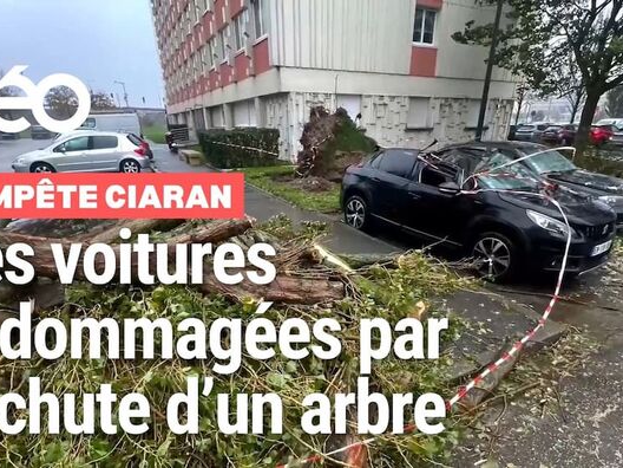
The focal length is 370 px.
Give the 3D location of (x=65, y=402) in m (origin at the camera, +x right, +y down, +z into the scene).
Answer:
(-1.30, 0.88, 1.91)

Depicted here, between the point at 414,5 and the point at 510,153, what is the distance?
36.5 ft

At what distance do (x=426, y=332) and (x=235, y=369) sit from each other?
5.58ft

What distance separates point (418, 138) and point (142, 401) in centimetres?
1587

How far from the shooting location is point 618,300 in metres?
4.23

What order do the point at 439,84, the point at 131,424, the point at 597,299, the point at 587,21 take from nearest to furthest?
the point at 131,424
the point at 597,299
the point at 587,21
the point at 439,84

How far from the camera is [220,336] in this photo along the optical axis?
2317 millimetres

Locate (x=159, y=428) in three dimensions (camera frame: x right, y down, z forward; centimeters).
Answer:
(-79, 101, 190)

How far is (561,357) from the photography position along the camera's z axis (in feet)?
10.5

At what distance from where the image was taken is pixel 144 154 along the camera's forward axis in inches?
460

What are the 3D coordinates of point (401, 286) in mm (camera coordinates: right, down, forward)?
(872, 509, 3589)

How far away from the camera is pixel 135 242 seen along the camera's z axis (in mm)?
2802

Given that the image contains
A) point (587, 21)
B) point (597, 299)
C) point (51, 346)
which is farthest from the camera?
point (587, 21)

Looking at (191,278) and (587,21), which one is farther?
(587,21)

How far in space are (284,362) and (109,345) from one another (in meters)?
1.07

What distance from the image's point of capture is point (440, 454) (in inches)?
84.5

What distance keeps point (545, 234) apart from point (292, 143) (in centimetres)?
1051

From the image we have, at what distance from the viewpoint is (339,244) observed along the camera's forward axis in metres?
5.66

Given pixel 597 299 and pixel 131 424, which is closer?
pixel 131 424

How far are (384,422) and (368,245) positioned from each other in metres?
3.63

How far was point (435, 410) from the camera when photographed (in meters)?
2.30

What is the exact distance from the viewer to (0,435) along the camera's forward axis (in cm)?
183

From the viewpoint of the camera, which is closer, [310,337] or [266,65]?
[310,337]
